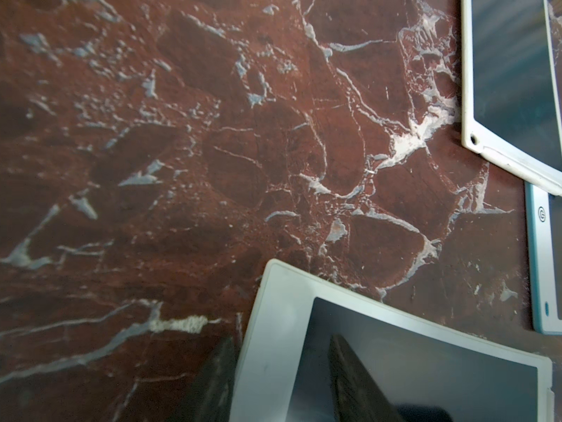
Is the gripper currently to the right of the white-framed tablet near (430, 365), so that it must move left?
no
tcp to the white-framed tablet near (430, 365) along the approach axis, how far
around 2.5 centimeters
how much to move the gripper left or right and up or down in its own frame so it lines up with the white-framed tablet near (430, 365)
right: 9.0 centimeters; down: 5.4 centimeters
